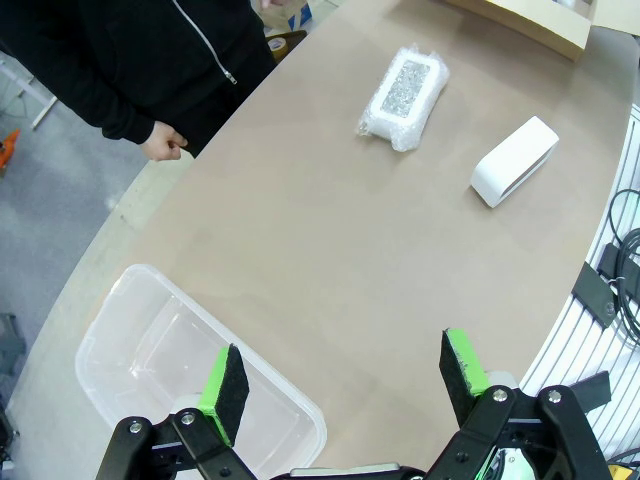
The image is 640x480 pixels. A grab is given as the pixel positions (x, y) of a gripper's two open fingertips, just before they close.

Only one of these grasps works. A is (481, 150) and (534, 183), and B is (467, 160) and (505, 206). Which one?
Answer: A

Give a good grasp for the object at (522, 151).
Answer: [[496, 144], [532, 179]]

